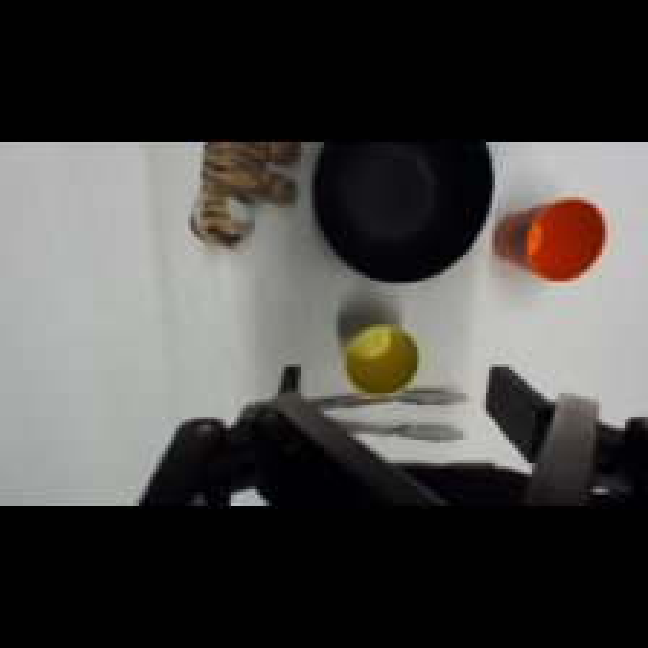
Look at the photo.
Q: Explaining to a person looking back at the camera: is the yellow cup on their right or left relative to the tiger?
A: left
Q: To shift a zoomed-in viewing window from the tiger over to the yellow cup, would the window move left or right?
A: right
